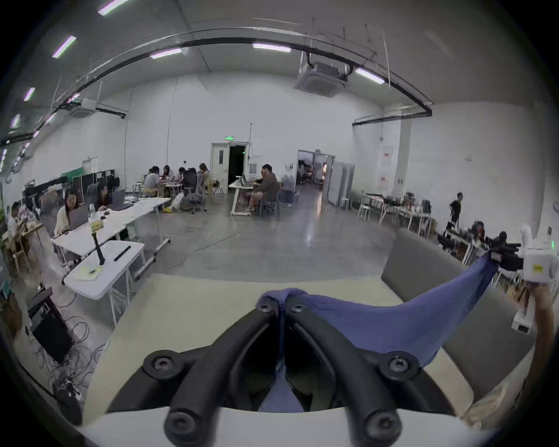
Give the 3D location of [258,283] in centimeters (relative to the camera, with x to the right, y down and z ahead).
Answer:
(-15.6, 43.9, 117.1)

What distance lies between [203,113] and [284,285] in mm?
6958

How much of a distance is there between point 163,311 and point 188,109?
7261mm

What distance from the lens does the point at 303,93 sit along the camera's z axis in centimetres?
547.3

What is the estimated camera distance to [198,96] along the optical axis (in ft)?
15.848

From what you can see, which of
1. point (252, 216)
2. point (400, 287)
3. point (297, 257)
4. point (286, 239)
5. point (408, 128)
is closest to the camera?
point (400, 287)

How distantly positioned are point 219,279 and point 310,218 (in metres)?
3.378

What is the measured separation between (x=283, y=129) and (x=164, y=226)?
18.117 feet

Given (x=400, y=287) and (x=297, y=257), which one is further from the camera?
(x=297, y=257)

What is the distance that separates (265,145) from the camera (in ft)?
20.001

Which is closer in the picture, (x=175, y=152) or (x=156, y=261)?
(x=156, y=261)

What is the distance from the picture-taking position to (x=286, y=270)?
2.193 metres

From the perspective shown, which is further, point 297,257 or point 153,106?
point 153,106

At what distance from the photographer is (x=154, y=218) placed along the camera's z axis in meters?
3.289

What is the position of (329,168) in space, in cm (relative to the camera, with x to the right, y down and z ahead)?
(220.5, -249.0, 691.1)

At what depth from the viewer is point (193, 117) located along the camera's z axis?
5138mm

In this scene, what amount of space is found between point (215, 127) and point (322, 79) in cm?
461.4

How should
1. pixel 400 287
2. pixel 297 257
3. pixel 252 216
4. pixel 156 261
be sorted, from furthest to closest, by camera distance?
pixel 252 216
pixel 297 257
pixel 156 261
pixel 400 287

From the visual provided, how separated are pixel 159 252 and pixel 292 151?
19.508ft

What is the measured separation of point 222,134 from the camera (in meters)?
5.648

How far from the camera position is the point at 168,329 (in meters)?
0.647

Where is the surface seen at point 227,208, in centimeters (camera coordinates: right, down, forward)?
(-152.7, -46.3, 470.8)

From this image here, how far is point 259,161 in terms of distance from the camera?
628.6 centimetres
